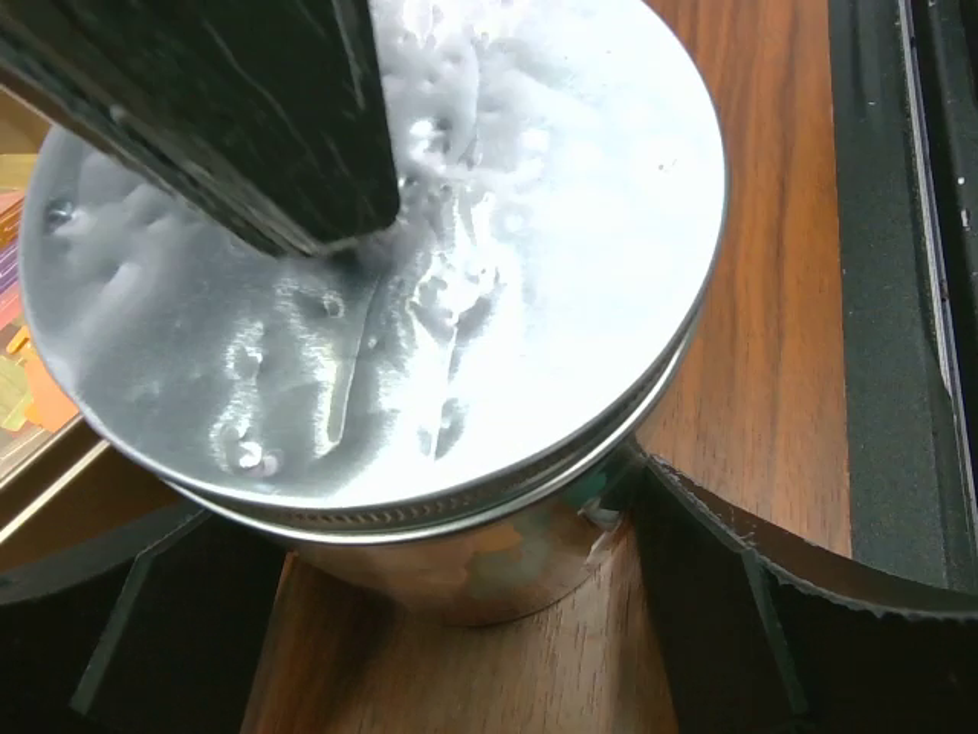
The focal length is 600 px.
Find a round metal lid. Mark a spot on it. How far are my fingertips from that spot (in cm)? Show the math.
Where the fingertips would meet: pixel (465, 470), depth ≈ 14.8 cm
Round metal lid: pixel (413, 367), depth ≈ 6.2 cm
Ahead = object depth - fingertip depth = 6.2 - 14.8 = -8.6 cm
Right of the fingertips ≈ -0.1 cm
Down from the fingertips ≈ -2.5 cm
Straight-line distance = √(ahead² + right² + down²) = √((-8.6)² + (-0.1)² + (-2.5)²) = 9.0 cm
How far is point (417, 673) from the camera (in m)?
0.136
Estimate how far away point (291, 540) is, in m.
0.072
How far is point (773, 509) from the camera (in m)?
0.147
